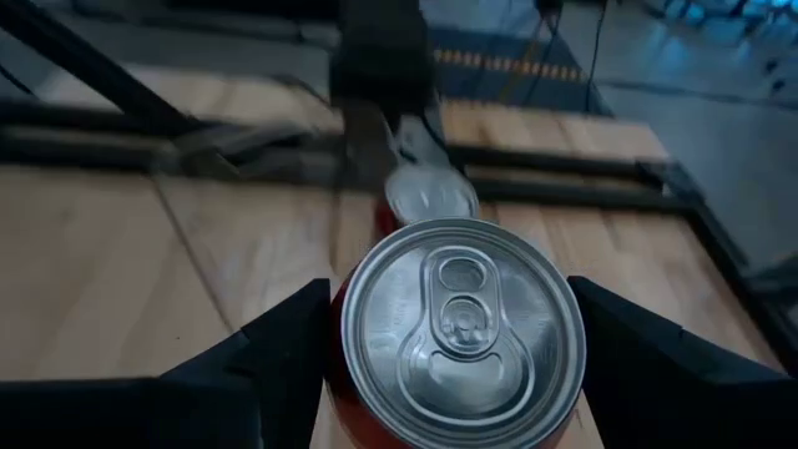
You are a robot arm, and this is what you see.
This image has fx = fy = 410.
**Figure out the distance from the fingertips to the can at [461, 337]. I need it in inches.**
0.9

